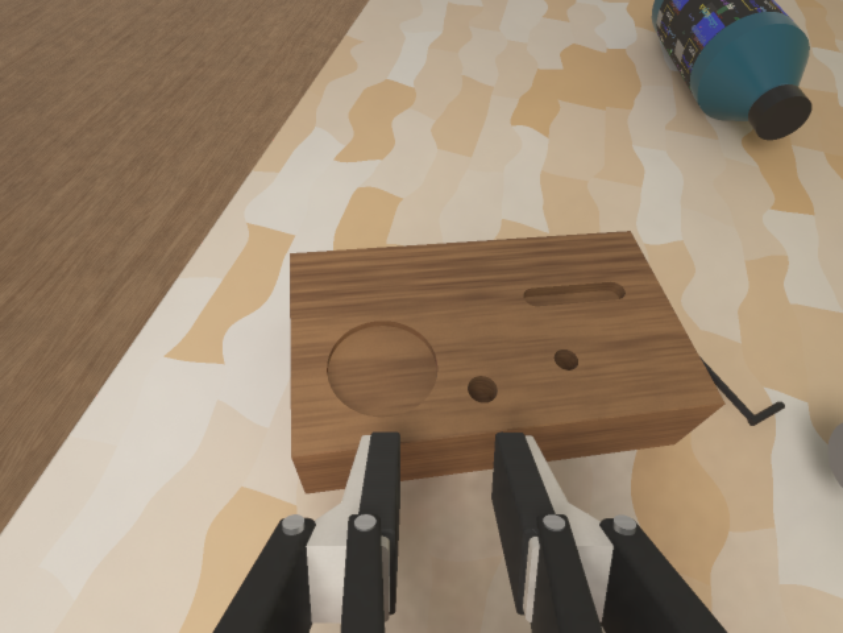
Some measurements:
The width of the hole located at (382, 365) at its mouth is 4 cm.
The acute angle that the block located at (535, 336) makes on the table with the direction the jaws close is 9°.
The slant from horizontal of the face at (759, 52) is 44°.
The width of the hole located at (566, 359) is 1 cm.
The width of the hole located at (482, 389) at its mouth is 1 cm.
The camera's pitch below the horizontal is 54°.
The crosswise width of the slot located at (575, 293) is 1 cm.
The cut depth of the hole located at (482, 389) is 1 cm.
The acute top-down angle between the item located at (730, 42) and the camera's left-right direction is 89°.
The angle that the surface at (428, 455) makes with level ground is 90°.
